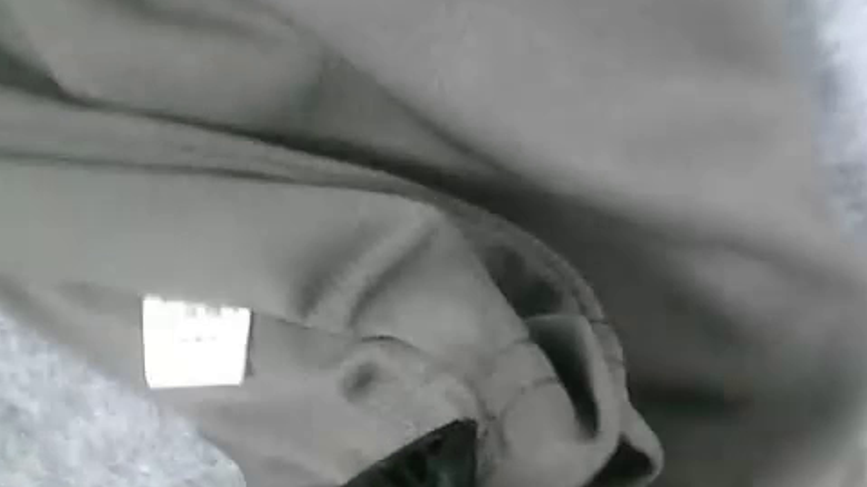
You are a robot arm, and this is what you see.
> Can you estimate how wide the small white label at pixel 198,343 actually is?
2.0 cm
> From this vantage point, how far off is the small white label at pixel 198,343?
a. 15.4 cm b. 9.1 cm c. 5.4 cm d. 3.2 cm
a
